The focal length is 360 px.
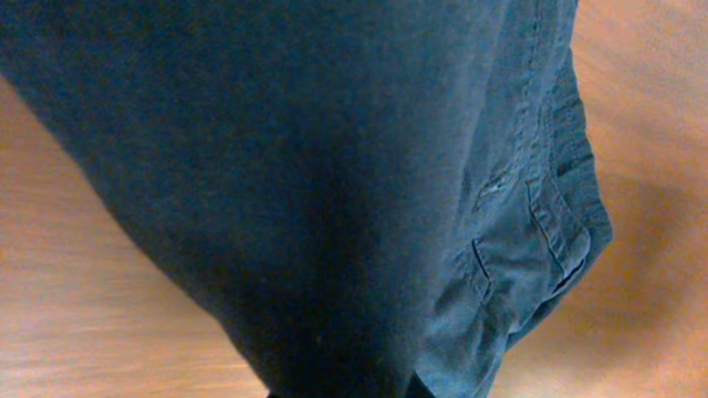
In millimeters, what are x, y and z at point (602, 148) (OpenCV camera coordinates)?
(179, -37, 259)

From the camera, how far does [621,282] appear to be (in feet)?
0.965

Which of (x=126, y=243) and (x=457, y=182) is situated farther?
(x=457, y=182)

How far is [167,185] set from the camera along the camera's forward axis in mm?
165

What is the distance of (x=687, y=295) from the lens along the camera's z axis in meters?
0.331

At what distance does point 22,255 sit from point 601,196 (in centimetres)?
34.7

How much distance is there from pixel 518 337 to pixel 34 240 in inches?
11.34

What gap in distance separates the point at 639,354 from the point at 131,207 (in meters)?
0.417

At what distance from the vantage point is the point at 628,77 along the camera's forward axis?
25.5cm

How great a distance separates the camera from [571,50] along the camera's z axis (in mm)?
232

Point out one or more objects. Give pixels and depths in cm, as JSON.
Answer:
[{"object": "thicker waistband", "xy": [553, 166], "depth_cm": 24.8}]

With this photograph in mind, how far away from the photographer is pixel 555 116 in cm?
24.0

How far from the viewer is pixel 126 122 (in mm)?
156

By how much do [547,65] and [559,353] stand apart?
0.219m

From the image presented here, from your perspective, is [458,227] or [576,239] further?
[576,239]

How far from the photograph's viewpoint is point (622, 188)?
27.3 centimetres

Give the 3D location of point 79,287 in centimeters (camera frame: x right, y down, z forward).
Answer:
(-12.6, 4.0, 16.1)

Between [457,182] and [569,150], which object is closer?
[457,182]
